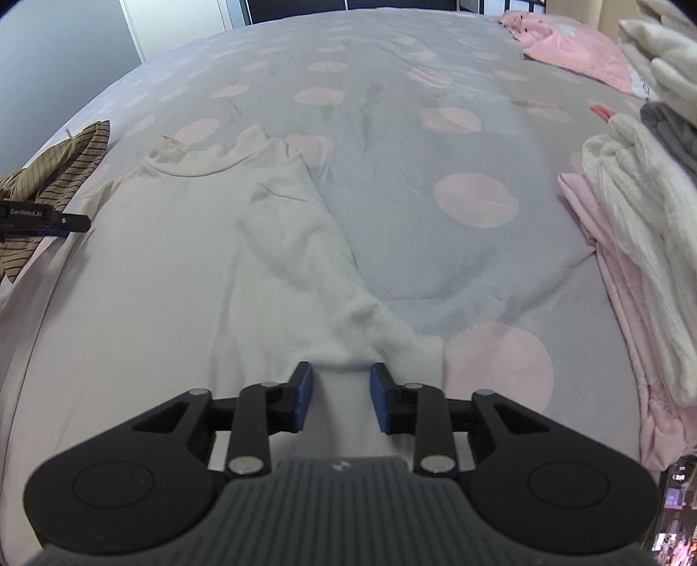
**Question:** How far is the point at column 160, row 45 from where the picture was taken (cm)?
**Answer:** around 172.0 cm

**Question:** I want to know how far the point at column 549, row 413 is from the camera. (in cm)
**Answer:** around 14.6 cm

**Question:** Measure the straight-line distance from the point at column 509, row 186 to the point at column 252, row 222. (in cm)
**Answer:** around 21.8 cm

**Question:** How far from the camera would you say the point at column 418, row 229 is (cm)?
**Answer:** around 22.9 cm

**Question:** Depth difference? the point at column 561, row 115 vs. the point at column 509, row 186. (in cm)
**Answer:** around 8.7 cm

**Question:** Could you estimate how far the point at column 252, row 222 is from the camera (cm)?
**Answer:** around 23.9 cm

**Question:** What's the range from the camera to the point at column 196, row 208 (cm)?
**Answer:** around 27.1 cm

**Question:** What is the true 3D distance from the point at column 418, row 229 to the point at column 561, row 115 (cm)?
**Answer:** around 34.6 cm

